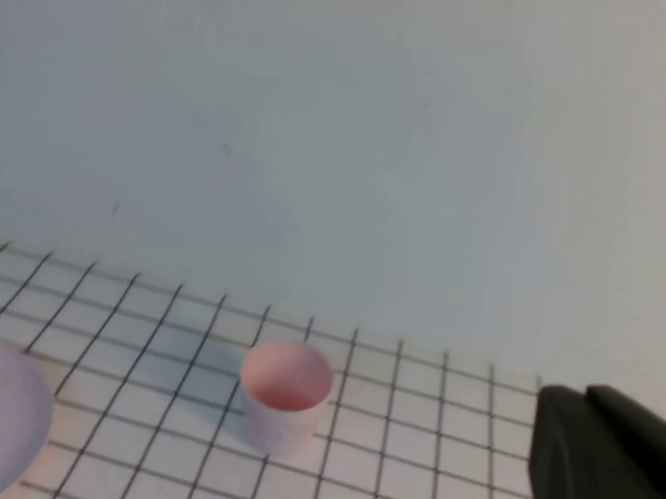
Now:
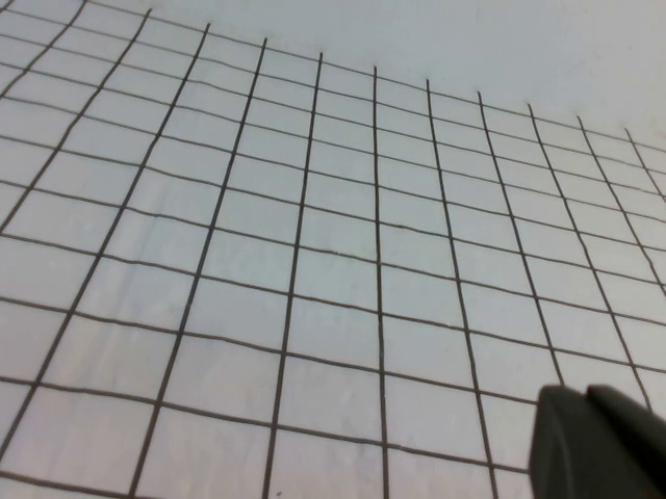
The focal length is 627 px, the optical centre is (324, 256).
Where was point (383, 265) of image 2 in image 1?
out of view
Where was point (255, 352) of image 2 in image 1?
out of view
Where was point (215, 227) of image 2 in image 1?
out of view
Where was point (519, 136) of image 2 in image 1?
hidden
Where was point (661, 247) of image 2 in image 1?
out of view
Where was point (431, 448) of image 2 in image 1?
out of view
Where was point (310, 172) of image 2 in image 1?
out of view
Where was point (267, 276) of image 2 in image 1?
out of view
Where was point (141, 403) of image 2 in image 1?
out of view
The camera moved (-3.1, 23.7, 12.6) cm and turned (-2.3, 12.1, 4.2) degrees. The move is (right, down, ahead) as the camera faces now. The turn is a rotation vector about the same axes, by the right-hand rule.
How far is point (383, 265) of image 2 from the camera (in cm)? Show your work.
Match in image 1: out of view, so can't triangulate
Estimated depth ≈ 32.8 cm
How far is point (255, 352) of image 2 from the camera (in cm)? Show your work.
Match in image 1: out of view, so can't triangulate
Estimated depth ≈ 26.9 cm
